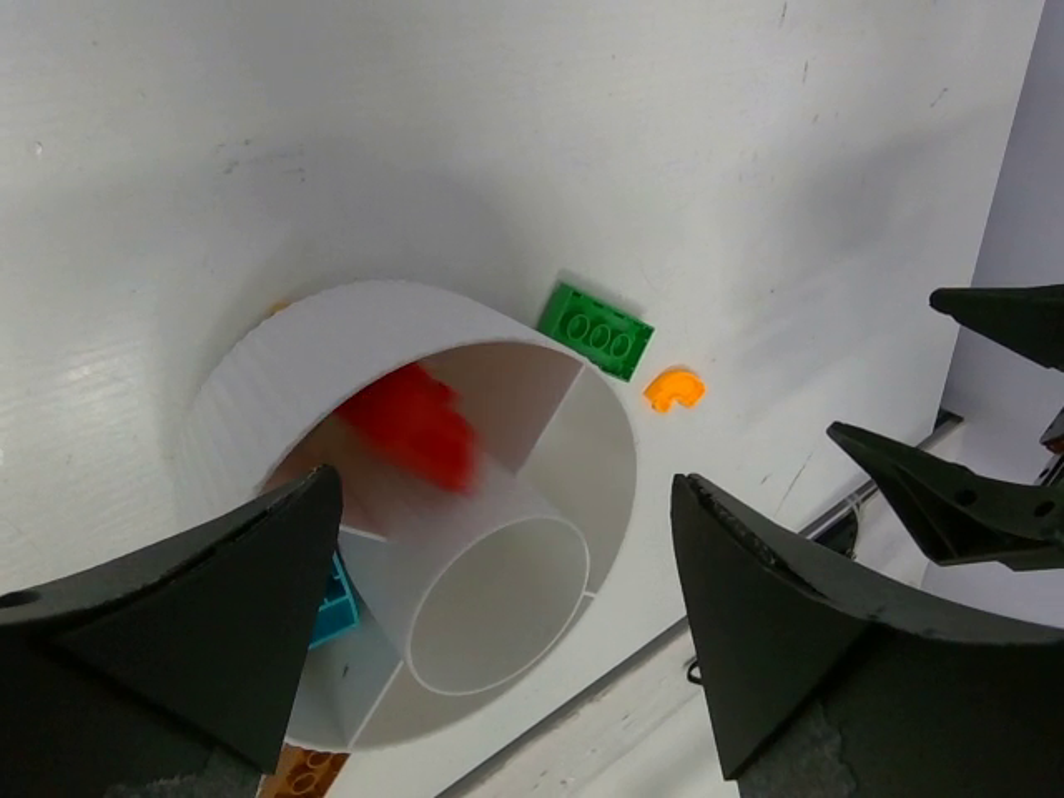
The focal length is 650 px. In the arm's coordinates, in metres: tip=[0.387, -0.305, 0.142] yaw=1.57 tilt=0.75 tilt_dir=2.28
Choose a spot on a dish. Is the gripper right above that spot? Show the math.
Dish: at (283, 358)
Where the gripper would land: (385, 385)
Gap right in the picture: about -0.027 m
Gap up in the picture: about 0.012 m
Picture right, in the arm's axes = (cos(yaw), sin(yaw)) = (cos(1.57), sin(1.57)) = (0.001, 1.000)
Picture up, in the arm's axes = (-sin(yaw), cos(yaw)) = (-1.000, 0.001)
Move = gap right * picture right + gap up * picture up = -0.027 * (0.001, 1.000) + 0.012 * (-1.000, 0.001) = (-0.012, -0.027) m
Target = tip + move = (0.387, -0.305) + (-0.012, -0.027) = (0.375, -0.332) m
Distance to move = sqrt((-0.012)^2 + (-0.027)^2) = 0.030 m
Lined up (within 0.02 m)? 0.030 >= 0.02, so no
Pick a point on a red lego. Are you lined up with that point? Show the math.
Red lego: at (416, 424)
Where the gripper would land: (385, 385)
Gap right in the picture: about 0.002 m
Gap up in the picture: about -0.007 m
Picture right, in the arm's axes = (cos(yaw), sin(yaw)) = (cos(1.57), sin(1.57)) = (0.001, 1.000)
Picture up, in the arm's axes = (-sin(yaw), cos(yaw)) = (-1.000, 0.001)
Move = gap right * picture right + gap up * picture up = 0.002 * (0.001, 1.000) + (-0.007) * (-1.000, 0.001) = (0.007, 0.002) m
Target = tip + move = (0.387, -0.305) + (0.007, 0.002) = (0.394, -0.303) m
Distance to move = sqrt(0.007^2 + 0.002^2) = 0.007 m
Lined up (within 0.02 m)? 0.007 < 0.02, so yes
